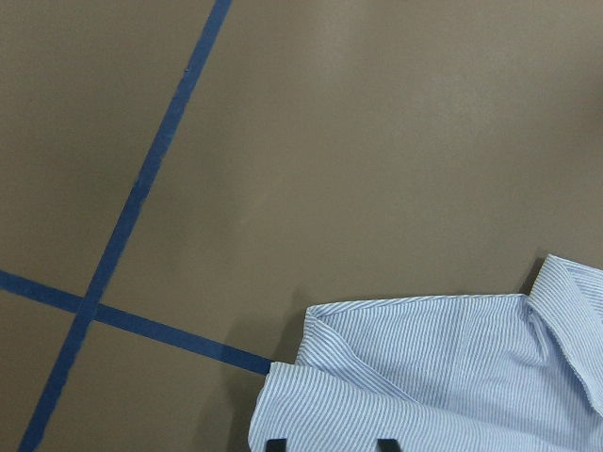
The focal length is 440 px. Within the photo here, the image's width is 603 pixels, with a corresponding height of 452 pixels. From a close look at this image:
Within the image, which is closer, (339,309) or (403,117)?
(339,309)

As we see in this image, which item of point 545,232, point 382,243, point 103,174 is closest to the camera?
point 103,174

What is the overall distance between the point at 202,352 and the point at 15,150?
0.16 metres

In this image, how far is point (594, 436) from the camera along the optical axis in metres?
0.30

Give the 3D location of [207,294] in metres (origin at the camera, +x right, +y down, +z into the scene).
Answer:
(-0.057, 0.040, 0.267)

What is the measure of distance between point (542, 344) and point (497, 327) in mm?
33

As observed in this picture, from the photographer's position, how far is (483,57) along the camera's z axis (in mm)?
332

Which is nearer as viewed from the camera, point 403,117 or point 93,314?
point 93,314

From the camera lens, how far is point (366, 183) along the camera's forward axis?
0.30 meters

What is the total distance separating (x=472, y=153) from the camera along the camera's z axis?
0.32 meters

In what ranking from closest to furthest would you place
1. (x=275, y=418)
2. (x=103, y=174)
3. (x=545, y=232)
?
(x=275, y=418) → (x=103, y=174) → (x=545, y=232)

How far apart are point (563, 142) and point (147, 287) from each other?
31.9 cm

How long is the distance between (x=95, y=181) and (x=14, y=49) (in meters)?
0.10

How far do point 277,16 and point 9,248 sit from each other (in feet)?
0.73

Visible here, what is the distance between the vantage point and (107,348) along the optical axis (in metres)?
0.25

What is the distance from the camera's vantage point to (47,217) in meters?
0.25

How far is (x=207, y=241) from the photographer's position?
0.889 feet

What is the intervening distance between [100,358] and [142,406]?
0.120ft

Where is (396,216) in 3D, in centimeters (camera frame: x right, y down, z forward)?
(6.4, -0.8, 29.9)

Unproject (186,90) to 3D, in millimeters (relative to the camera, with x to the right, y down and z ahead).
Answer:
(-74, -88, 281)

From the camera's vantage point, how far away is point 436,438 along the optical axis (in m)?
0.26

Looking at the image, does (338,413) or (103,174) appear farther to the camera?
(103,174)

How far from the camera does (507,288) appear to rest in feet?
1.02
